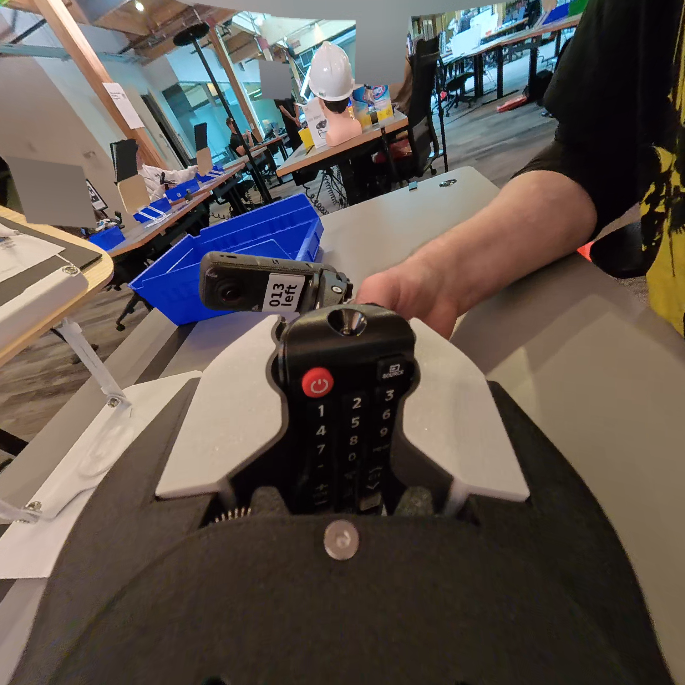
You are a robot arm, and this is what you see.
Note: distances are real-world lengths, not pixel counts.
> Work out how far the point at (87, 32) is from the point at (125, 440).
766.0 centimetres.
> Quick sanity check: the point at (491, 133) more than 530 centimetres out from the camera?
No.
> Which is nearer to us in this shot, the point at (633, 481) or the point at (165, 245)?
The point at (633, 481).
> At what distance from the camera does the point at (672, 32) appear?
18.7 centimetres.
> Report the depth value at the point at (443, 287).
24.6 centimetres.
